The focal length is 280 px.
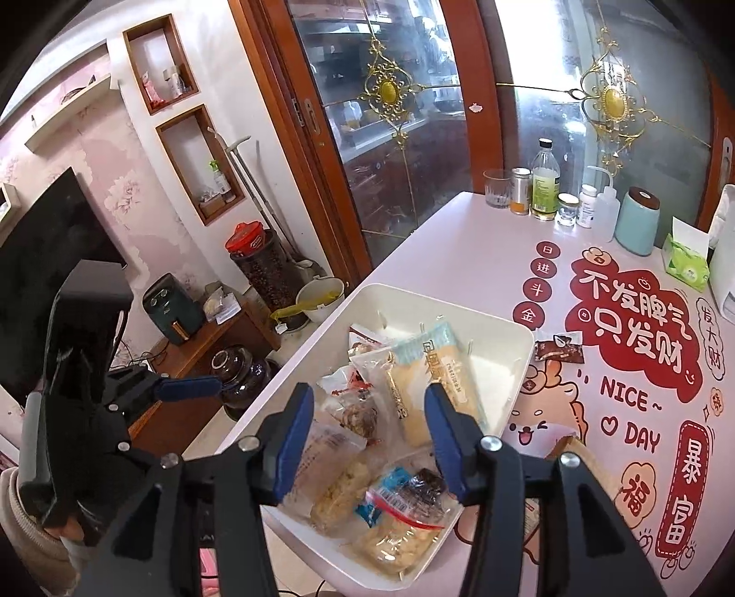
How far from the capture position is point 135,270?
3.442 feet

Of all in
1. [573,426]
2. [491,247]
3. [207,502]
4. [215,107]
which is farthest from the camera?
[215,107]

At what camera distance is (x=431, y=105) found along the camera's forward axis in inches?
24.56

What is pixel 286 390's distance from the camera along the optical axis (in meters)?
0.323

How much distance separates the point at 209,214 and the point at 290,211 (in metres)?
0.442

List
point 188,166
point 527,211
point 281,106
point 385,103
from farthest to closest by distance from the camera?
point 188,166 > point 281,106 > point 385,103 > point 527,211

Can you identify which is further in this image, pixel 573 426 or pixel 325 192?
pixel 325 192

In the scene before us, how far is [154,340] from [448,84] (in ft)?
5.714

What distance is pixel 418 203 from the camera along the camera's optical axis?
93.3 centimetres

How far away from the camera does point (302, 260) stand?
1.575m

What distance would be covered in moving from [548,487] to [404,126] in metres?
0.930

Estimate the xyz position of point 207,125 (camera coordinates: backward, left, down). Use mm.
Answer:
(-996, 812, -960)

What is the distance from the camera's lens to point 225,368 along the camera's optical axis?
1038 millimetres

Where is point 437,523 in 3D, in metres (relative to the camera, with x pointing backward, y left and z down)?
(-0.216, -0.067, 0.205)

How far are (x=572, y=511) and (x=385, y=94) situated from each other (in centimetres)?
96.4

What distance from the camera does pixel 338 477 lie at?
10.64 inches

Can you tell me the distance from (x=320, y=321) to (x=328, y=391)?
1.140m

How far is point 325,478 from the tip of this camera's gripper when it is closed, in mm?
194

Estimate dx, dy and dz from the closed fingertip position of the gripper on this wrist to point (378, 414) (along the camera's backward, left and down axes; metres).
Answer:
(-0.191, -0.011, 0.081)

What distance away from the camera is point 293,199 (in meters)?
1.259

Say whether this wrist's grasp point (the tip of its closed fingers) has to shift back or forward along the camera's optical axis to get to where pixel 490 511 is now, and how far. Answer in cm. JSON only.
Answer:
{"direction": "back", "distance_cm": 7.8}

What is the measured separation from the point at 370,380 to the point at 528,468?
0.875 feet

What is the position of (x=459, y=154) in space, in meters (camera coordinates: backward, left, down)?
(-0.691, -0.262, -0.471)

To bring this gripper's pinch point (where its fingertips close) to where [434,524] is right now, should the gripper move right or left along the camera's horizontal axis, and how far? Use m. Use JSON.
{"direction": "right", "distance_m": 0.064}

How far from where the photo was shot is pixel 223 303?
1280mm

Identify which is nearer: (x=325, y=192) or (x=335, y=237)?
(x=325, y=192)

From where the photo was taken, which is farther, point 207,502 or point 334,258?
point 334,258
